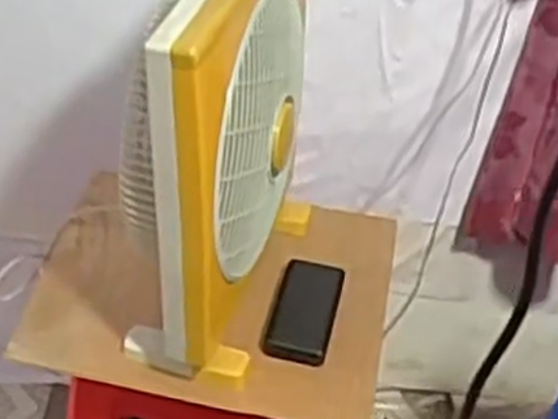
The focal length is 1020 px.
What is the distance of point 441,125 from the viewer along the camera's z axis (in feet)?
5.121

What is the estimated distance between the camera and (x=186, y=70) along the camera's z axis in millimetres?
881

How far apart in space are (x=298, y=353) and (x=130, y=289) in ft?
0.759

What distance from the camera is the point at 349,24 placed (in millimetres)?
1461

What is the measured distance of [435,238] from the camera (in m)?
1.663

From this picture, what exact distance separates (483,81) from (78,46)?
1.992 feet

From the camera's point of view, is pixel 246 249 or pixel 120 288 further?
pixel 120 288

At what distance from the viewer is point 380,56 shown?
1.493m

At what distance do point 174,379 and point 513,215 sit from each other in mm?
619

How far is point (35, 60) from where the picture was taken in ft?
5.106

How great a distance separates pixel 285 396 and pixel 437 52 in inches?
23.39

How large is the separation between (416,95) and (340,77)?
122 millimetres

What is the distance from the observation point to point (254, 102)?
104.5cm

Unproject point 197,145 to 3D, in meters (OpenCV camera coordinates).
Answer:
(-0.078, -0.060, 0.959)

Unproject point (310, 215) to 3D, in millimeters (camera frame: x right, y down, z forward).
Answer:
(41, 9, 1389)

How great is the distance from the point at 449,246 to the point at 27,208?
0.700 meters

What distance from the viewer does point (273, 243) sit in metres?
1.343

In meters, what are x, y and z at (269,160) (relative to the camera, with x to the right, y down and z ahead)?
(-0.011, -0.052, 1.106)

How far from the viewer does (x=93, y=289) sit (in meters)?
1.248
